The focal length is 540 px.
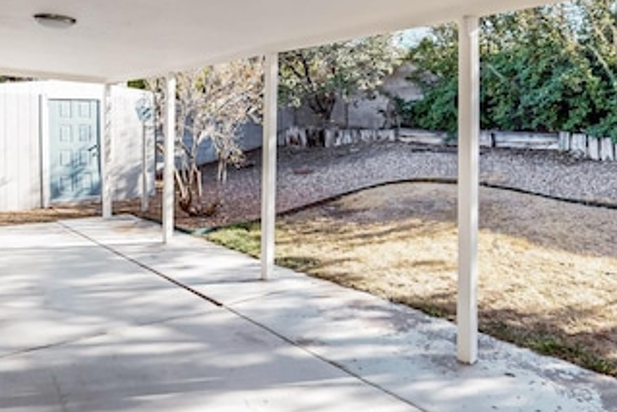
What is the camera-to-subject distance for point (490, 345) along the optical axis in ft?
12.9

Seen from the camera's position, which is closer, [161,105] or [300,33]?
[300,33]

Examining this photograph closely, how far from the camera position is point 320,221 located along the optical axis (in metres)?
7.71

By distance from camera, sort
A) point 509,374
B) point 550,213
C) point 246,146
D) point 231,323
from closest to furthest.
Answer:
1. point 509,374
2. point 231,323
3. point 550,213
4. point 246,146

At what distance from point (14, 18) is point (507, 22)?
7253 mm

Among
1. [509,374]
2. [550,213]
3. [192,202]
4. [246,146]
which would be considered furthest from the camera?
[246,146]

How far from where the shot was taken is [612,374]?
3.52 m

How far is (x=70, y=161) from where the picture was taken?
9329 mm

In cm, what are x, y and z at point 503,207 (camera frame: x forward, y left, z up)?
(693, -239, 2)

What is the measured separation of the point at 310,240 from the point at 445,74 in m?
4.27

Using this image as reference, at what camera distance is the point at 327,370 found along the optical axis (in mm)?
3478

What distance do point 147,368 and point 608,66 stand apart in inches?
277

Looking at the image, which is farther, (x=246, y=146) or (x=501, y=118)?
(x=246, y=146)

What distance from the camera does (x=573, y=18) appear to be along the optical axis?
307 inches

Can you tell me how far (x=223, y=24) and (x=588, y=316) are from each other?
11.7 feet

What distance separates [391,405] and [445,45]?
756 cm

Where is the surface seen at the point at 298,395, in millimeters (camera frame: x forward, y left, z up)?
(3168, 68, -1014)

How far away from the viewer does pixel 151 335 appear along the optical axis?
3.92 m

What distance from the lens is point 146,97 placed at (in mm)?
9012

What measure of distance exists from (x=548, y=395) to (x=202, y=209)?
6.07 meters

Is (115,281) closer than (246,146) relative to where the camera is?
Yes

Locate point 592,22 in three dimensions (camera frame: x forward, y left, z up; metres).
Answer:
(7.51, -3.95, 2.60)

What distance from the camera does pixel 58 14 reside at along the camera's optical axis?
3.77 metres
